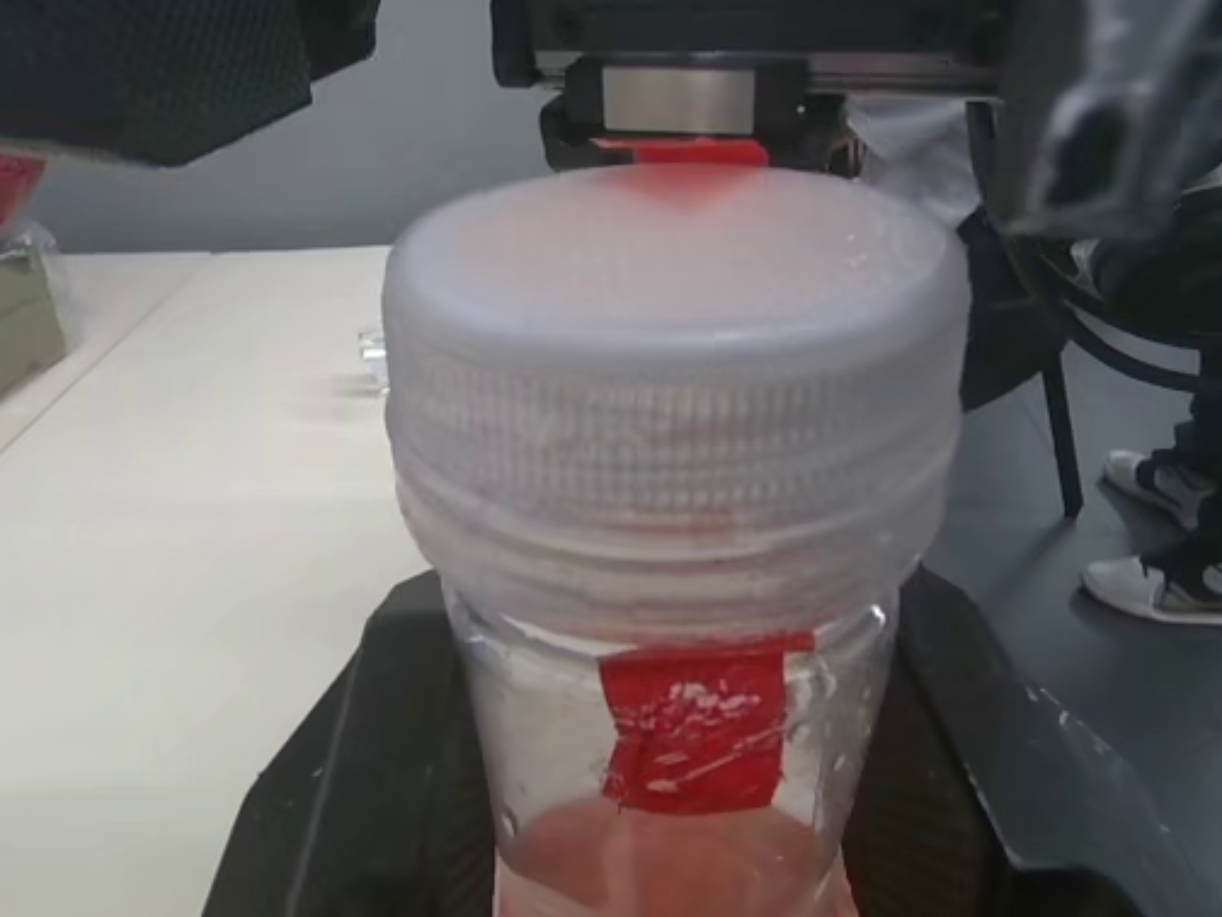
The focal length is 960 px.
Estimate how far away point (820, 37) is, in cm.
10.1
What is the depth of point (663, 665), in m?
0.058
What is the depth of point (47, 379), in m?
0.510
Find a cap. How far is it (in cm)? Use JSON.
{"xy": [634, 428], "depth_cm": 5.0}
